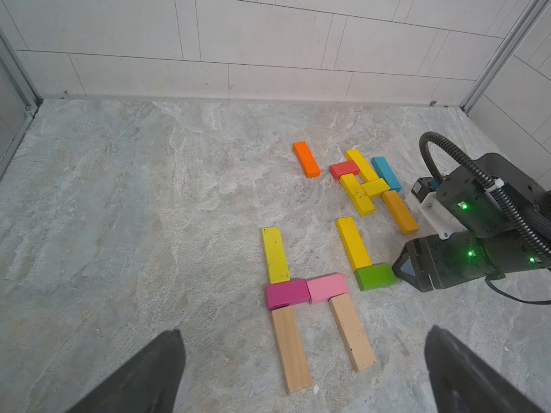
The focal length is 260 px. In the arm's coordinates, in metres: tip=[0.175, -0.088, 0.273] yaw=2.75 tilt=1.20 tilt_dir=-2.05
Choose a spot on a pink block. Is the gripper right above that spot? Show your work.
Pink block: pixel (325, 287)
Going straight down, the gripper lands at: (258, 403)
Offset right in the picture: about 0.082 m
Offset up in the picture: about 0.127 m
Picture right, in the arm's axes = (cos(yaw), sin(yaw)) = (cos(2.75), sin(2.75)) = (-0.924, 0.382)
Picture up, in the arm's axes = (-sin(yaw), cos(yaw)) = (-0.382, -0.924)
Move = offset right * picture right + offset up * picture up = 0.082 * (-0.924, 0.382) + 0.127 * (-0.382, -0.924) = (-0.124, -0.086) m
Goal = tip + move = (0.175, -0.088) + (-0.124, -0.086) = (0.051, -0.174) m
Length of the move = sqrt((-0.124)^2 + (-0.086)^2) = 0.151 m
Lined up (within 0.02 m)? 0.151 >= 0.02, so no
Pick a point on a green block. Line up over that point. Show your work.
Green block: pixel (372, 277)
Going straight down, the gripper lands at: (258, 403)
Offset right in the picture: about 0.156 m
Offset up in the picture: about 0.146 m
Picture right, in the arm's axes = (cos(yaw), sin(yaw)) = (cos(2.75), sin(2.75)) = (-0.924, 0.382)
Picture up, in the arm's axes = (-sin(yaw), cos(yaw)) = (-0.382, -0.924)
Move = offset right * picture right + offset up * picture up = 0.156 * (-0.924, 0.382) + 0.146 * (-0.382, -0.924) = (-0.200, -0.075) m
Goal = tip + move = (0.175, -0.088) + (-0.200, -0.075) = (-0.025, -0.163) m
Length of the move = sqrt((-0.200)^2 + (-0.075)^2) = 0.214 m
Lined up before moving (within 0.02 m)? 0.214 >= 0.02, so no
